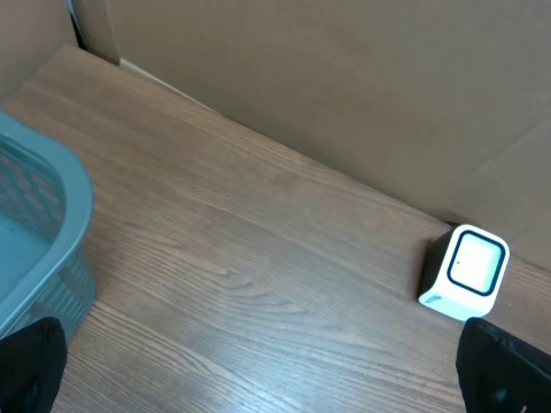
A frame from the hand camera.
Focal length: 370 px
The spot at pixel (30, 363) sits 7.8 centimetres from the camera.
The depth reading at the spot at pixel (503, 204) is 59.5 centimetres.
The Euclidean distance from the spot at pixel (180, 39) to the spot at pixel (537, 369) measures 65.0 centimetres.
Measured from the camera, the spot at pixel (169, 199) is 58.3 centimetres away.
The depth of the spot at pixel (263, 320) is 53.3 centimetres.
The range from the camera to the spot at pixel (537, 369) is 6.6 centimetres.
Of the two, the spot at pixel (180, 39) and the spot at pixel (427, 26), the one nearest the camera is the spot at pixel (427, 26).
